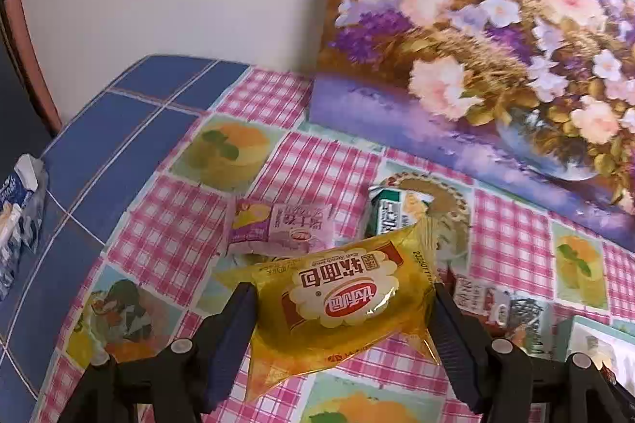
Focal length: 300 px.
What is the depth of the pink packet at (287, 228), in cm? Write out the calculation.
True size ≈ 9.7 cm
Opposite edges: (229, 225), (333, 232)
Size in pixels = sqrt((333 - 229)^2 + (232 - 225)^2) = 104 px
Depth = focal length * true size / size in pixels = 300 * 9.7 / 104 = 28.0 cm
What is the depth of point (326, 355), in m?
0.105
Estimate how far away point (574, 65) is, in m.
0.229
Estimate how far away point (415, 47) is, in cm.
29.0
